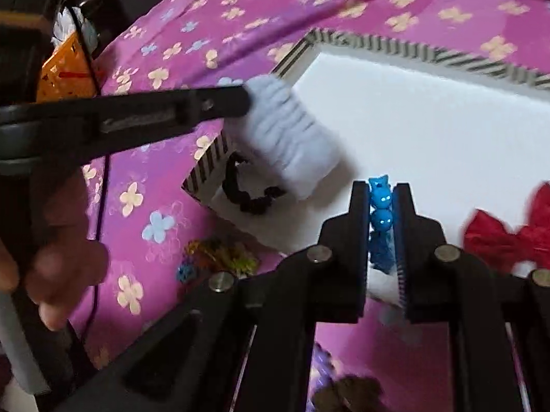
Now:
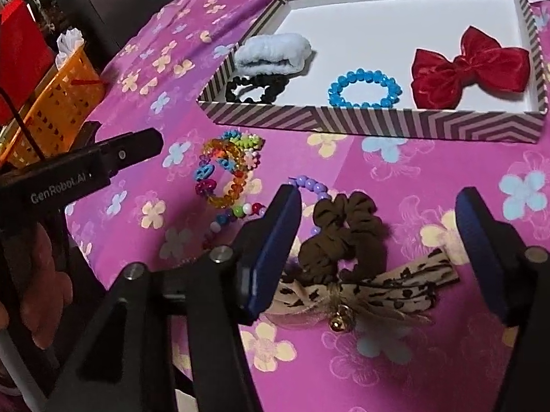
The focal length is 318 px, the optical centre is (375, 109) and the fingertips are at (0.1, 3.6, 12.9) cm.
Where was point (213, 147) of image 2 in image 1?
[199, 251]
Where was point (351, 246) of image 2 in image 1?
out of view
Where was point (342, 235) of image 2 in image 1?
out of view
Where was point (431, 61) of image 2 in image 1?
[488, 231]
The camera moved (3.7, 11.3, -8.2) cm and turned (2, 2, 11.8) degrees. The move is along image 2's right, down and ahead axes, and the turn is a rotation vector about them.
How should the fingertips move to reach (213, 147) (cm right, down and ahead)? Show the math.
Same point in image 1: (199, 251)
Lens distortion: too large to triangulate
Depth by eye ≈ 28.3 cm
Right of the camera ≈ -15.9 cm
Down from the camera ≈ 3.7 cm
From the fingertips = (right, down, depth) − fingertips = (-15.9, 3.7, 28.3) − (0.1, 3.6, 12.9) = (-16.0, 0.1, 15.4) cm
Between the fingers? no
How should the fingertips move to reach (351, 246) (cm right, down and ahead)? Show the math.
Same point in image 1: out of view, so can't triangulate
Depth by eye ≈ 19.2 cm
Right of the camera ≈ -1.5 cm
Down from the camera ≈ 8.8 cm
From the fingertips = (right, down, depth) − fingertips = (-1.5, 8.8, 19.2) − (0.1, 3.6, 12.9) = (-1.6, 5.2, 6.3) cm
Between the fingers? no
